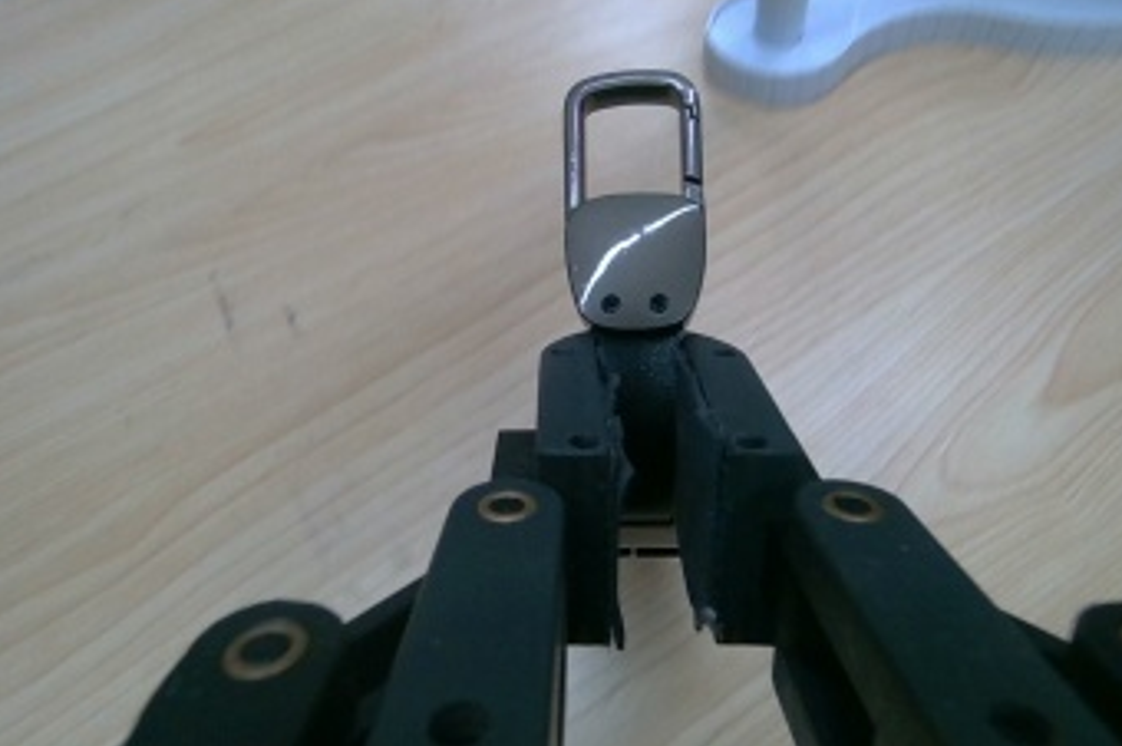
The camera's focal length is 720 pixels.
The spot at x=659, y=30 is 0.00 m above the table.
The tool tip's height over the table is 0.10 m.
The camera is 0.21 m above the table.
